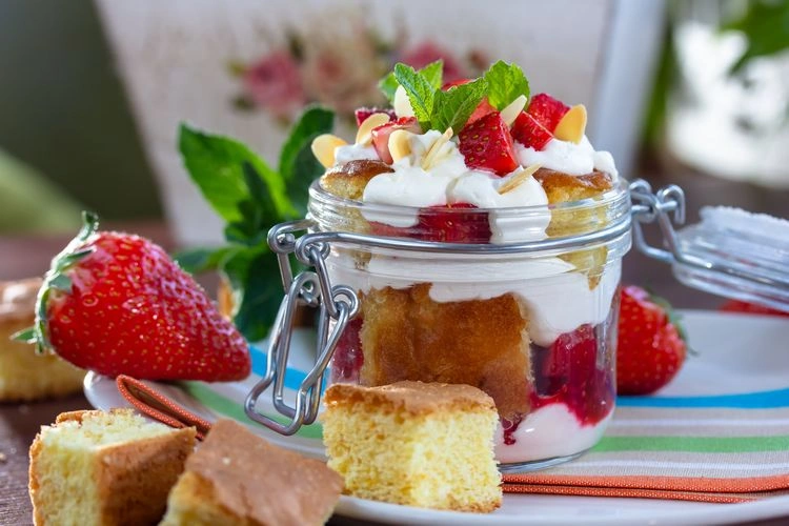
I'd like the distance from the camera to the dessert in jar. Use a full sentence.
The distance between the lens and the dessert in jar is 394 mm.
I'd like the distance from the camera to the whole strawberry at [134, 312]. Use a full sentence.
The distance between the lens and the whole strawberry at [134, 312] is 441 mm.
I'd like the distance from the camera to the mint sprig at [251, 210]. Use a full sentence.
The distance between the lens and the mint sprig at [251, 210] is 495 mm.
If you measured straight from the whole strawberry at [134, 312] to the mint sprig at [251, 210] with a ruler, what would you get? Use a full sentence.
A string stretched from the whole strawberry at [134, 312] to the mint sprig at [251, 210] would measure 66 mm.
